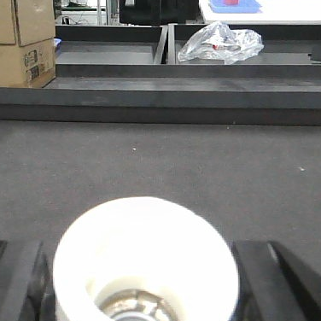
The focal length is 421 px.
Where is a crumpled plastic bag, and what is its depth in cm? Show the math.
Pixel: (221, 43)
Edge pixels: (187, 41), (262, 45)
Apparent size = √((262 - 187)² + (45 - 41)²) = 75 px
Real size ≈ 26.5 cm
Distance from the camera = focal length · real size / apparent size = 421 · 26.5 / 75 = 148.8 cm
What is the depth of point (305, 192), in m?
0.69
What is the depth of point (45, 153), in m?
0.80
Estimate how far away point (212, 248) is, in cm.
10.6
